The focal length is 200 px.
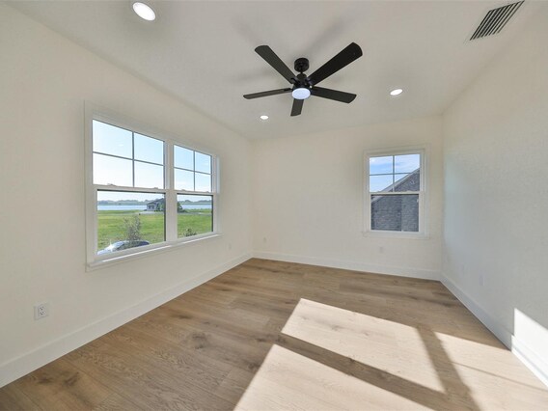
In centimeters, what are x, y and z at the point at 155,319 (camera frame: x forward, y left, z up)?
(219, 128, -124)

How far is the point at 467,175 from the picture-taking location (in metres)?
2.38

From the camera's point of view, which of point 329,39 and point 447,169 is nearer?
point 329,39

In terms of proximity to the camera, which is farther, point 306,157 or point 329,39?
point 306,157

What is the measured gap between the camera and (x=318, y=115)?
3.18 meters

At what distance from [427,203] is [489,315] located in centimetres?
178

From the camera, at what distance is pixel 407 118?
3.29 m

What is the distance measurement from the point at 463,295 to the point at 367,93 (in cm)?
280

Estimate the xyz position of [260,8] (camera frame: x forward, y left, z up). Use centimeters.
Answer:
(143, 9, 141)

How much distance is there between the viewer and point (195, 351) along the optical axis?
173cm

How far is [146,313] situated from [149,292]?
0.21m

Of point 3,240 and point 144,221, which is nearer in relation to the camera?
point 3,240

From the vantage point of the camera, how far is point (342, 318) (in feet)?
7.15

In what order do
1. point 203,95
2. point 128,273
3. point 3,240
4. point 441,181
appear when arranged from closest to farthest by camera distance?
point 3,240 < point 128,273 < point 203,95 < point 441,181

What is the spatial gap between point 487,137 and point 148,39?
3359mm

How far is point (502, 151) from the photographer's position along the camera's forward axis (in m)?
1.79

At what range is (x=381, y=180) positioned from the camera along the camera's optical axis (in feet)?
11.6

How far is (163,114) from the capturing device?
257cm

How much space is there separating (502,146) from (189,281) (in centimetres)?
387

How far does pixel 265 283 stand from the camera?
315 centimetres

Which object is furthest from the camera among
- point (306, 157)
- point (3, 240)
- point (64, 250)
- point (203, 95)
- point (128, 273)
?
point (306, 157)

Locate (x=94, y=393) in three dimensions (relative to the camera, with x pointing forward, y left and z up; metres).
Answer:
(1.37, 1.21, -1.26)

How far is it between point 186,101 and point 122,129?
946mm
